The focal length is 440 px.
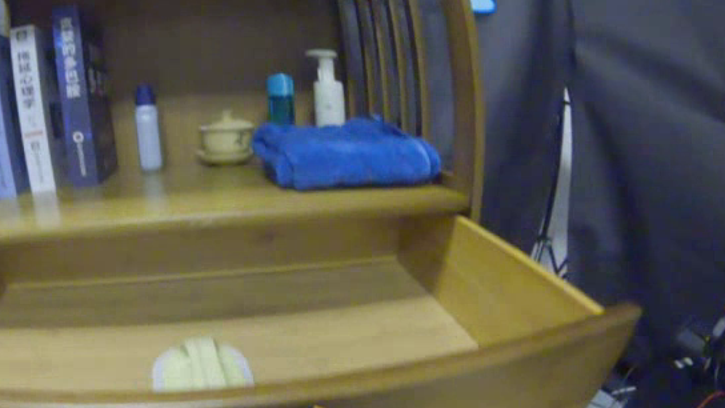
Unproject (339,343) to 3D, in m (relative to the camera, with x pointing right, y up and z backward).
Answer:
(-0.016, -0.144, -0.383)

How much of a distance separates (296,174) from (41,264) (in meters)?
0.317

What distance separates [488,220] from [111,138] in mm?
829

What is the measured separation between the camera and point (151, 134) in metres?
0.532

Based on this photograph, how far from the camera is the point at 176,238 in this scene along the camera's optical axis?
0.452 m

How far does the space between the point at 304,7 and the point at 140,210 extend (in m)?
0.520

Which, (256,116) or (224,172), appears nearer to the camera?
(224,172)

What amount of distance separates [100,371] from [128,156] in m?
0.432

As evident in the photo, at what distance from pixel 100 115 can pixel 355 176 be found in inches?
13.81

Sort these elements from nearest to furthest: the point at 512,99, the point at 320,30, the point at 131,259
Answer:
the point at 131,259, the point at 320,30, the point at 512,99

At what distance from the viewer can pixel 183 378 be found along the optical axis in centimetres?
25.7

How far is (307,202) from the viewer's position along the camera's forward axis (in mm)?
400

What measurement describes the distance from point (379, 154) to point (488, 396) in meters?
0.308

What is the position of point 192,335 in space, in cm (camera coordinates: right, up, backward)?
(-15.2, -14.0, -36.2)

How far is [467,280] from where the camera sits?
42.2 centimetres

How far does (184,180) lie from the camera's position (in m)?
0.490

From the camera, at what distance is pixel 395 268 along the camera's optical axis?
1.808 feet

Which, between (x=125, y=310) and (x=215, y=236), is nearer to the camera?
(x=125, y=310)

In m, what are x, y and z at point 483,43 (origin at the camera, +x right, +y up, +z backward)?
(0.308, 0.409, -0.910)

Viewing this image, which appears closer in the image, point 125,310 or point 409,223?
point 125,310

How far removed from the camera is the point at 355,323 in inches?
16.54

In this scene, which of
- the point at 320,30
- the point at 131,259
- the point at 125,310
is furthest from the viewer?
the point at 320,30

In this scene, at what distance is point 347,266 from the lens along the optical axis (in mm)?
548
